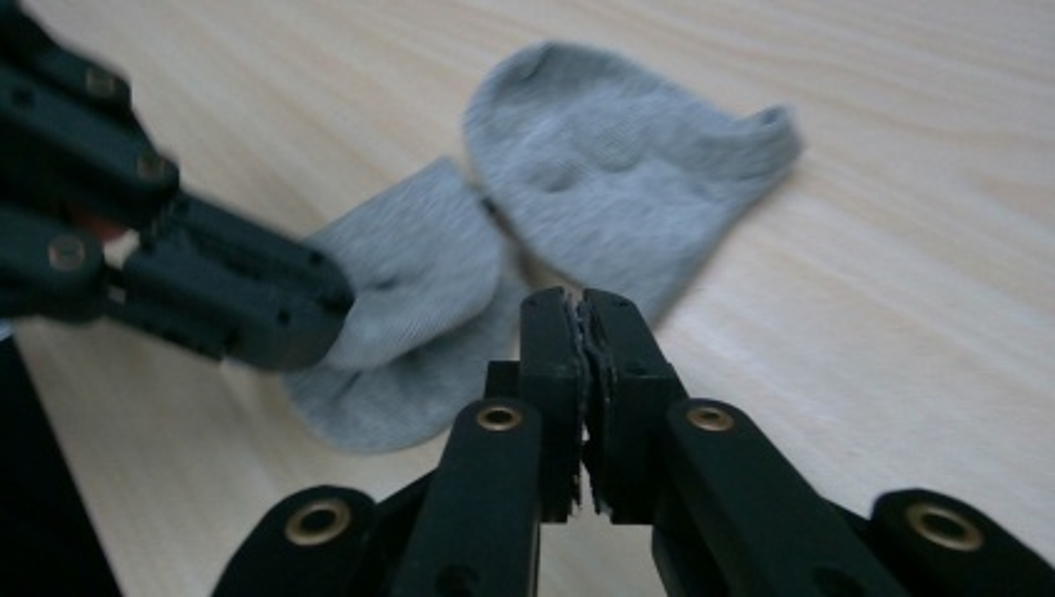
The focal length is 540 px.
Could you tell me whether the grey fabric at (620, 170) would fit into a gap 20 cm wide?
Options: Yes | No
Yes
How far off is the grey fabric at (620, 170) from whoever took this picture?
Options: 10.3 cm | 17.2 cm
17.2 cm
